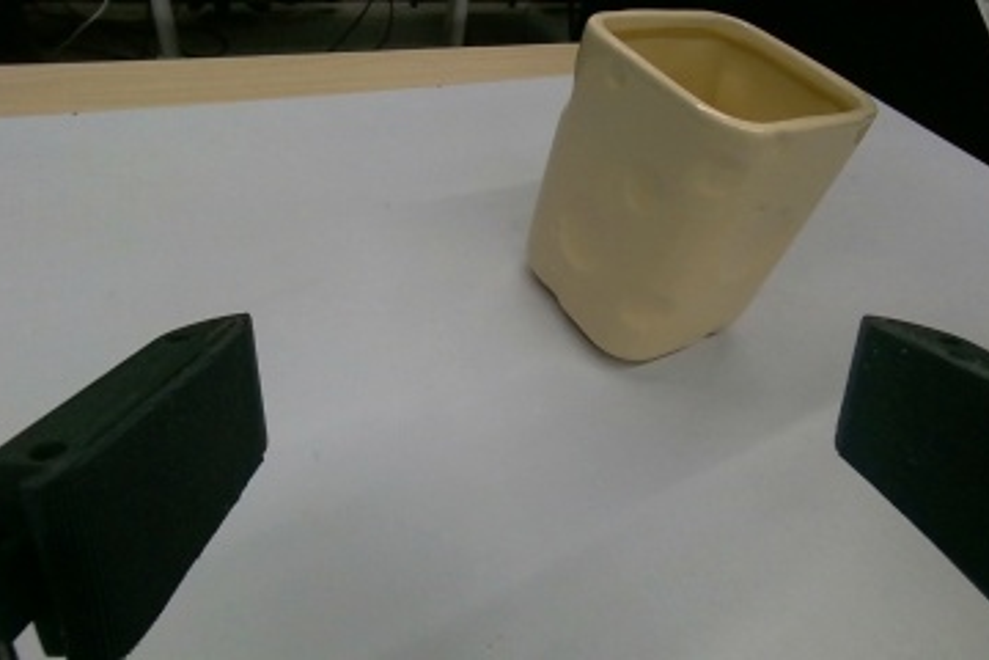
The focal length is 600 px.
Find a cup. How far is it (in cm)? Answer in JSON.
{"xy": [690, 177], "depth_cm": 18.2}
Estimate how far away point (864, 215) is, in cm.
37.3
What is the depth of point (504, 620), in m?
0.171
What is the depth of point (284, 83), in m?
0.363
